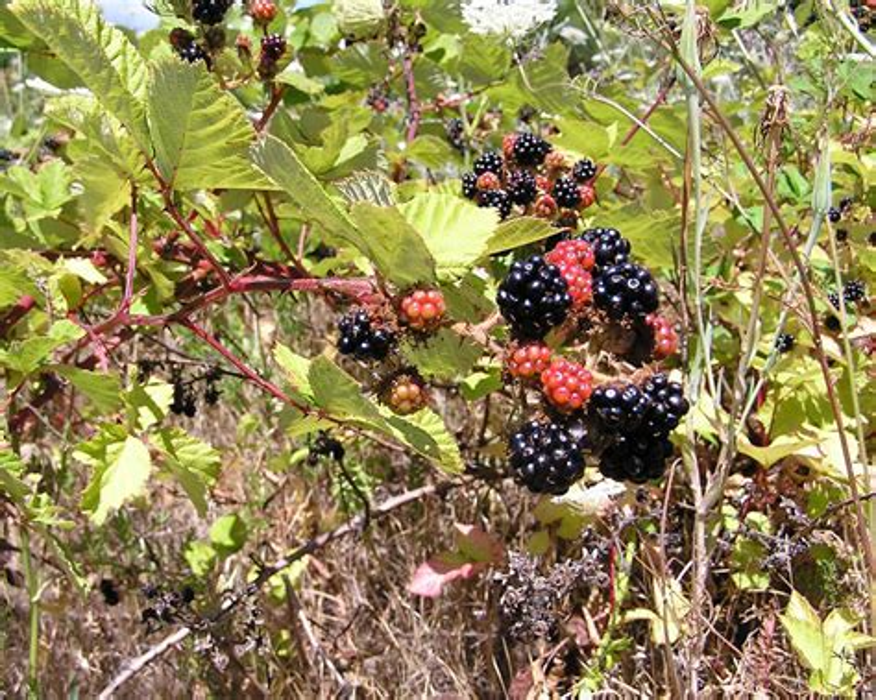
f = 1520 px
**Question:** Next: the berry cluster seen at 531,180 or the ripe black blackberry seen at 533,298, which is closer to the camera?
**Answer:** the ripe black blackberry

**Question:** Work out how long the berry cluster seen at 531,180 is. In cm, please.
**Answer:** 4.5 centimeters

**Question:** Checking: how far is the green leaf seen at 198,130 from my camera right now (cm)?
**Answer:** 41.8 centimeters

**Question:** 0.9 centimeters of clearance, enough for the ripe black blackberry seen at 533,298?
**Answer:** no

